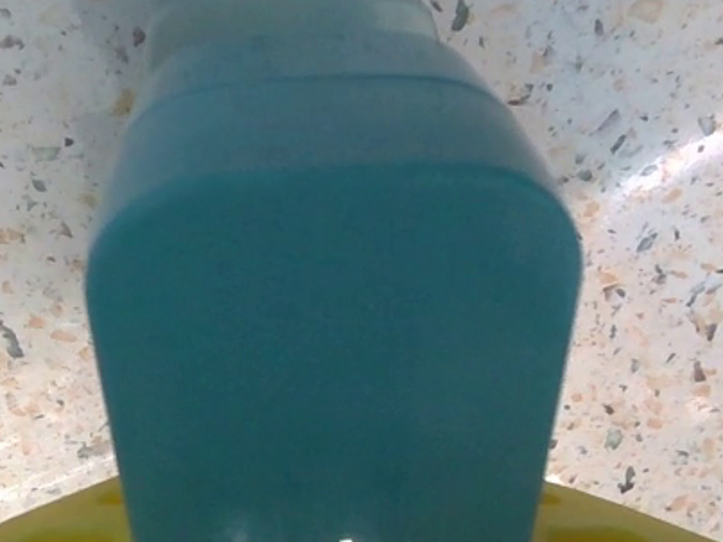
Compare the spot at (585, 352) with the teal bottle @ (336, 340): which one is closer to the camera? The teal bottle @ (336, 340) is closer to the camera.
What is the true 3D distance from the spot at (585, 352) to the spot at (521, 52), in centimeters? I'd say 5.6 centimeters.
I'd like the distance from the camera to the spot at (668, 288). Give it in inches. Around 5.0 inches.
